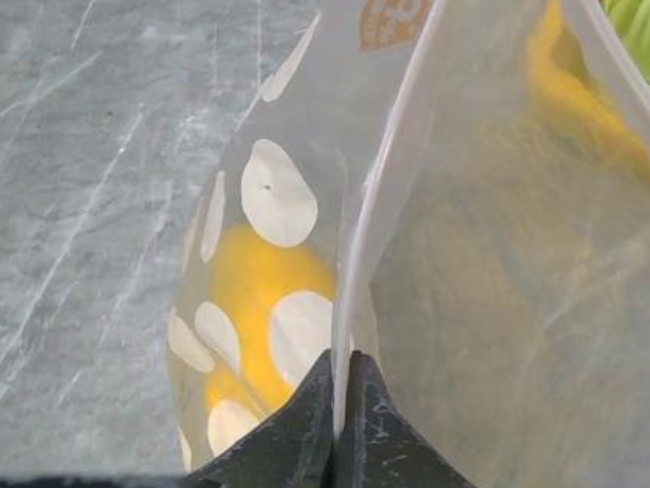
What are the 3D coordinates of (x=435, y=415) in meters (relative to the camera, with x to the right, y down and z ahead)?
(0.054, 0.084, 0.318)

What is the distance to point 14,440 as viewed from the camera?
0.323 meters

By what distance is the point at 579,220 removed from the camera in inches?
13.19

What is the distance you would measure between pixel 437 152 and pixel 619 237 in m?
0.104

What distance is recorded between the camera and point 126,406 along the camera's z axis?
32.4 centimetres

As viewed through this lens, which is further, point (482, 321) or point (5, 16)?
point (5, 16)

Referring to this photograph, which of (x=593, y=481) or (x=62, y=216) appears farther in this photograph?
(x=62, y=216)

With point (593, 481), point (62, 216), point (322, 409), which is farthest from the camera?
point (62, 216)

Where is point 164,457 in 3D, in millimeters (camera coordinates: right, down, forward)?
(-76, 102, 319)

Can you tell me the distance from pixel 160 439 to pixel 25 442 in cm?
6.3

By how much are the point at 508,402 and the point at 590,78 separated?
16.4 cm

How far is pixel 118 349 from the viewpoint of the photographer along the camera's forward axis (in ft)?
1.081

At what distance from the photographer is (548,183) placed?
338 mm

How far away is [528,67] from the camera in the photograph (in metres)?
0.336

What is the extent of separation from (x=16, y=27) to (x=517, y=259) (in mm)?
284

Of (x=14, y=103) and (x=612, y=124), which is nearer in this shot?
(x=612, y=124)

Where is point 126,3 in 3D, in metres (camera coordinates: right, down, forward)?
(-0.102, -0.124, 0.364)

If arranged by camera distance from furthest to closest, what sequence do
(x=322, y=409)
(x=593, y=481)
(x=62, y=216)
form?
1. (x=62, y=216)
2. (x=593, y=481)
3. (x=322, y=409)

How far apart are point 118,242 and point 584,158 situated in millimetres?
240

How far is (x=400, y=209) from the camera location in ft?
1.112

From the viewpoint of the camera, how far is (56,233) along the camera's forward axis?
1.121 feet

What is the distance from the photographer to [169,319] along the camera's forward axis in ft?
1.083
